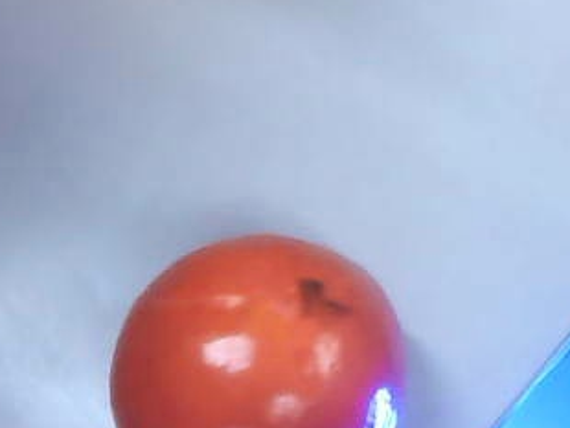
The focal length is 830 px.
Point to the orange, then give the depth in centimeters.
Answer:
(258, 382), 18.8 centimeters

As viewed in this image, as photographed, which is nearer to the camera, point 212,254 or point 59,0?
point 212,254

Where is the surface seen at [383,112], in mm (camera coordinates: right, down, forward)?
(35, -36, 296)

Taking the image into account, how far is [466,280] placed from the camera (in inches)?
10.61

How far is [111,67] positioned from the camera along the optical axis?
0.31 m

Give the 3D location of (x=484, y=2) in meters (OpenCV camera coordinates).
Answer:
(0.074, -0.078, 0.311)

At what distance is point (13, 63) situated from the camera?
314 millimetres

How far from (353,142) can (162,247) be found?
0.07m

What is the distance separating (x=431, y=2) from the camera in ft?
1.02

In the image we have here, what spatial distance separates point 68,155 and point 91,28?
51mm

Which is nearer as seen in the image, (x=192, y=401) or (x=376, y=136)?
(x=192, y=401)

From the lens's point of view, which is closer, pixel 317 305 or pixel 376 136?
pixel 317 305

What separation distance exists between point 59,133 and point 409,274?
13.1cm

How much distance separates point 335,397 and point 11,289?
13.6cm

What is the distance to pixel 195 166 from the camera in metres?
0.29

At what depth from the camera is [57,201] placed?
0.29m

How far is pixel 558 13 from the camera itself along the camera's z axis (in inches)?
12.07

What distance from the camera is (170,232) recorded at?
0.28 metres
